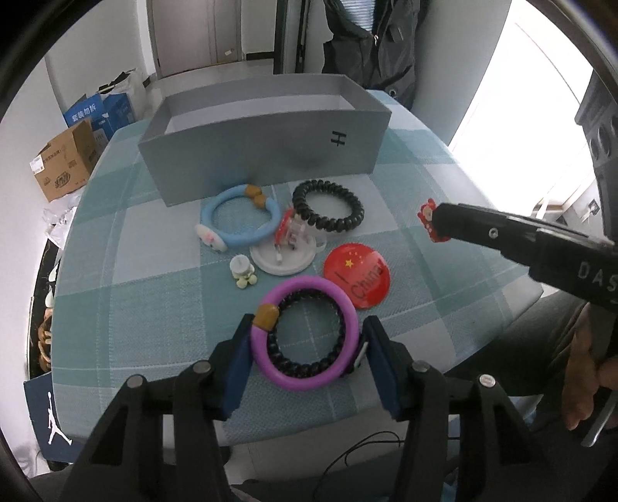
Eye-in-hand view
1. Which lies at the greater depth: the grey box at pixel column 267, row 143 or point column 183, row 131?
The grey box at pixel column 267, row 143
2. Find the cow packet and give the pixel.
Not in the image
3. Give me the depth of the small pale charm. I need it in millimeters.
131 mm
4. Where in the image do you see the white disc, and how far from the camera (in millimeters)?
column 287, row 258, 143 mm
